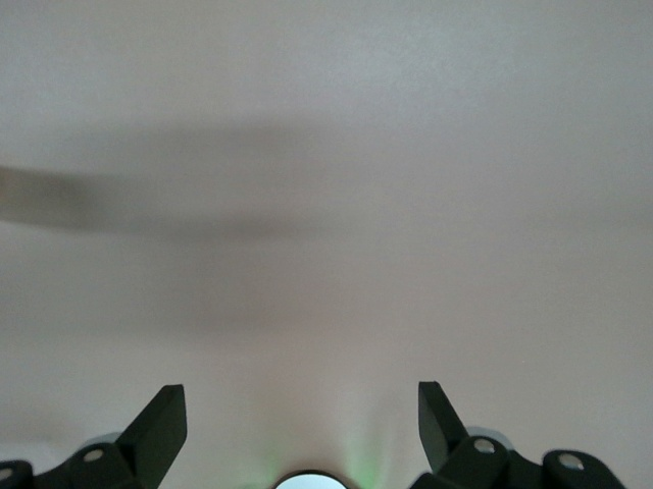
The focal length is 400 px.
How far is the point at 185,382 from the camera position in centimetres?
62.9

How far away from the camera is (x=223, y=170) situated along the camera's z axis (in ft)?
1.677

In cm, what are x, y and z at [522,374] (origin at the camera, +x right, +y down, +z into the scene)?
(31.4, 20.8, 63.4)

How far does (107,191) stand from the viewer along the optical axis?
51.8 centimetres

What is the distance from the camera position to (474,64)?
470 mm

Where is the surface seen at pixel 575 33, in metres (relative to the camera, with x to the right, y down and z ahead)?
(0.290, -0.251, 0.459)

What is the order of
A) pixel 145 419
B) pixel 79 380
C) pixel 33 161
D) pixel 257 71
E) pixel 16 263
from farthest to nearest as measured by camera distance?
pixel 79 380, pixel 16 263, pixel 33 161, pixel 257 71, pixel 145 419

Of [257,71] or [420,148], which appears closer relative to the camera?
[257,71]

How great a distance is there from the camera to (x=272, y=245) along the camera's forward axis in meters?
0.549

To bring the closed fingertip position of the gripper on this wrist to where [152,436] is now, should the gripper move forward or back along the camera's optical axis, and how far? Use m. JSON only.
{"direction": "back", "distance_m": 0.044}

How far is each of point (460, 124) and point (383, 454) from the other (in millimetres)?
563

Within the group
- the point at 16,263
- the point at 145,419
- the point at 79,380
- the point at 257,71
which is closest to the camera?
the point at 145,419

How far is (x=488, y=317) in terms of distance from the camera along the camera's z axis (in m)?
0.595

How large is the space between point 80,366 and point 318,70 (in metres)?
0.569

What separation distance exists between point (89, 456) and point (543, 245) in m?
0.584

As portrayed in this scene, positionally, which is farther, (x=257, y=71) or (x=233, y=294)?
(x=233, y=294)

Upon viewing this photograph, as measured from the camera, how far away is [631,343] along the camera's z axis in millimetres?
616

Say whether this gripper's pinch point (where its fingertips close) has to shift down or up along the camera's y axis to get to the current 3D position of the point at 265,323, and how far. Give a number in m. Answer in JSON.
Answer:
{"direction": "down", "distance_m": 0.057}

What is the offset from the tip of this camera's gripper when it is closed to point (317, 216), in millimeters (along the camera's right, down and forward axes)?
(-4, -100, 371)

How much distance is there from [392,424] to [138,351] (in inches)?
16.95

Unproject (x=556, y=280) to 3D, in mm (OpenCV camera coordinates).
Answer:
(334, 51, 574)

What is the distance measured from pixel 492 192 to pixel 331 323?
0.966 feet

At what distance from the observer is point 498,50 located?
0.465 m

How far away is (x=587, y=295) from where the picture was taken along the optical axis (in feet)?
1.916

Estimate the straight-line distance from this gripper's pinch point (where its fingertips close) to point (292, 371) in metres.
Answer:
0.484

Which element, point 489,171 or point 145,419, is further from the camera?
point 489,171

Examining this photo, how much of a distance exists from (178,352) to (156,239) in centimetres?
18.7
